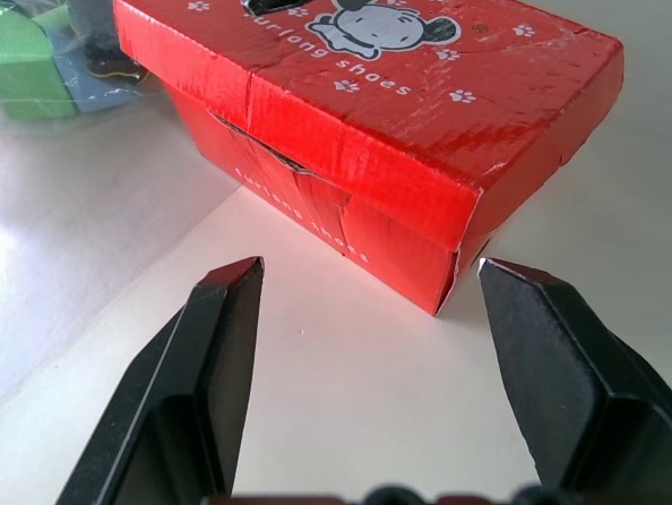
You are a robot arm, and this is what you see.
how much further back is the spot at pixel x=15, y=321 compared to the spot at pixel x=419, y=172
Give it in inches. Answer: approximately 4.2 in
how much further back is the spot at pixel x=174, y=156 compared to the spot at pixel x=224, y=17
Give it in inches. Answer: approximately 4.0 in
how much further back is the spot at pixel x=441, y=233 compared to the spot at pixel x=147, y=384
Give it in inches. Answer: approximately 3.7 in
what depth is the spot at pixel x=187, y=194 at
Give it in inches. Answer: approximately 11.5 in
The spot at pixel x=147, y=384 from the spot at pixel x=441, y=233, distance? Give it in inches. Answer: approximately 4.6 in
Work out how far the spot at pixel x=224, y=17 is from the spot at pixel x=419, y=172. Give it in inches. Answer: approximately 5.1 in
